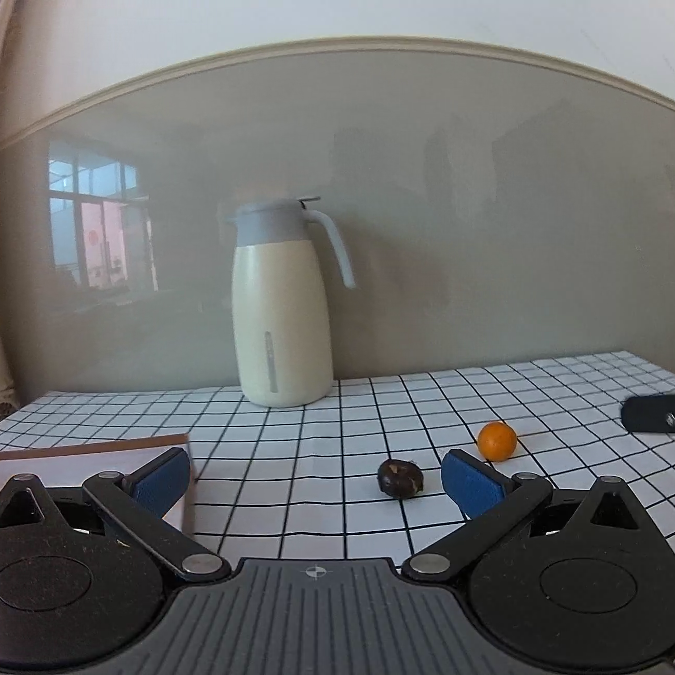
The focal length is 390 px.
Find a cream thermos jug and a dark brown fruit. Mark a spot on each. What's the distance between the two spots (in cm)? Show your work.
Cream thermos jug: at (280, 308), depth ≈ 48.0 cm
Dark brown fruit: at (399, 479), depth ≈ 29.9 cm
Gap across the image ≈ 19.5 cm
Depth gap = 48.0 - 29.9 = 18.1 cm
Straight-line distance = √(gap across the image² + depth gap²) = √(19.5² + 18.1²) = 26.6 cm
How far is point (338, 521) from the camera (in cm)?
28.6
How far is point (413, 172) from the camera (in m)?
0.54
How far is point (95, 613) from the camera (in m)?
0.04
